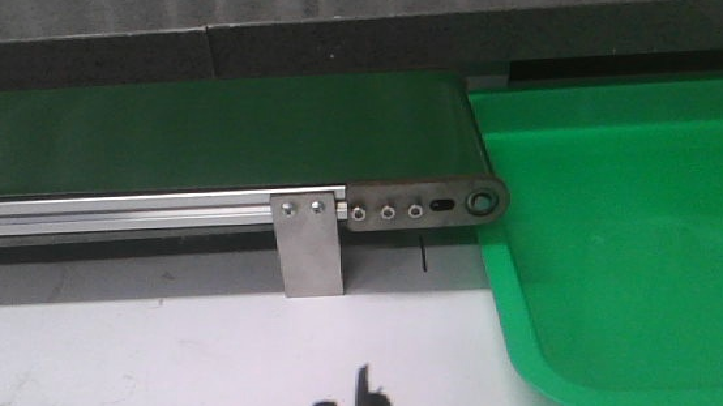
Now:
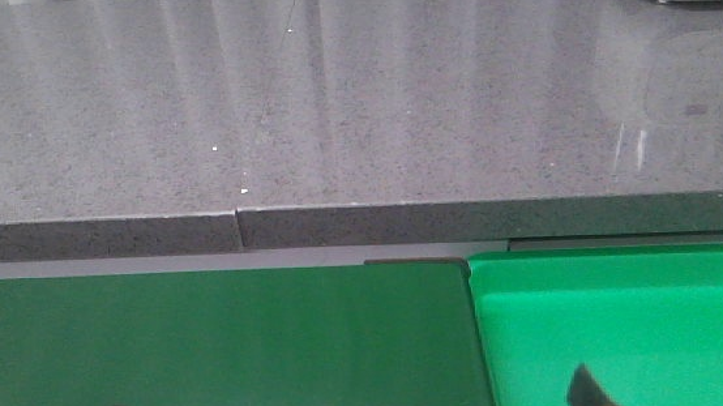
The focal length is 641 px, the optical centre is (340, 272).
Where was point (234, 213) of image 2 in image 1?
[204, 30]
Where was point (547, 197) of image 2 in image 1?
[550, 6]
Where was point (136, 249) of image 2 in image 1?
[97, 78]
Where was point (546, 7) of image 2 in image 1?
out of view
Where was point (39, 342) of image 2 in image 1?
out of view
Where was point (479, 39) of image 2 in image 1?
out of view
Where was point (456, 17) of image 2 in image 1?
out of view
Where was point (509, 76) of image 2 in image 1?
out of view
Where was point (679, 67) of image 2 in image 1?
out of view
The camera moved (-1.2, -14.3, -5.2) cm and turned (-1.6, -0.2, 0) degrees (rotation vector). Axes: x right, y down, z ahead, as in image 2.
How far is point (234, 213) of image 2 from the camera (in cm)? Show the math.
Match in image 1: (204, 30)
Lens distortion: small
With the camera's turn undone = (204, 30) rotated by (1.6, 0.2, 0) degrees = (205, 10)
Parallax in y = 10 − 213 = -203 px
Pixels from centre = 10 − 272 = -262 px
Depth = (focal length × move down − pixels from centre × move ahead) / parallax = (641 × (-14.3) − (-262) × (-5.2)) / (-203) = (-9166.3 − 1362.4) / (-203) = -10528.7 / (-203) = 51.9 cm
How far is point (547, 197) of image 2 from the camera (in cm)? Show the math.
Match in image 1: (550, 6)
Lens distortion: small
With the camera's turn undone = (550, 6) rotated by (1.6, 0.2, 0) degrees = (555, -16)
Parallax in y = -16 − 197 = -213 px
Pixels from centre = -16 − 272 = -288 px
Depth = (focal length × move down − pixels from centre × move ahead) / parallax = (641 × (-14.3) − (-288) × (-5.2)) / (-213) = (-9166.3 − 1497.6) / (-213) = -10663.9 / (-213) = 50.1 cm
